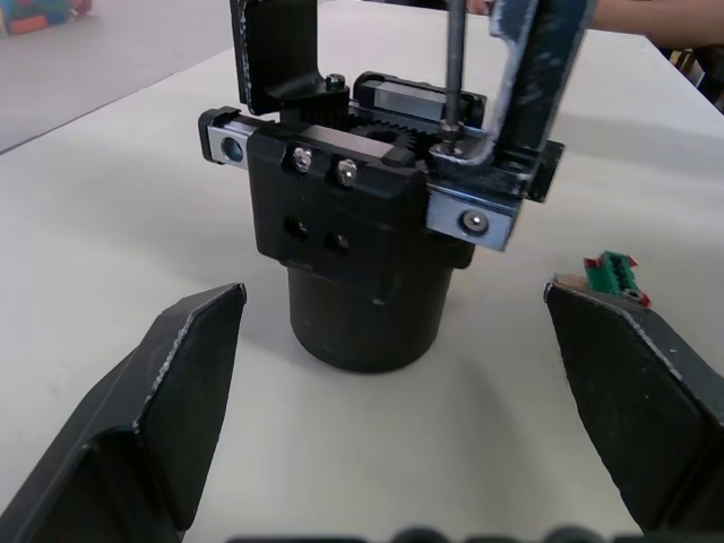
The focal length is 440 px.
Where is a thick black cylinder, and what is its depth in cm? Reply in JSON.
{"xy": [358, 334], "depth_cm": 11.5}
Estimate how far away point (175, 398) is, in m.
0.065
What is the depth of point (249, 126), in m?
0.102
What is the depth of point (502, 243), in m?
0.086
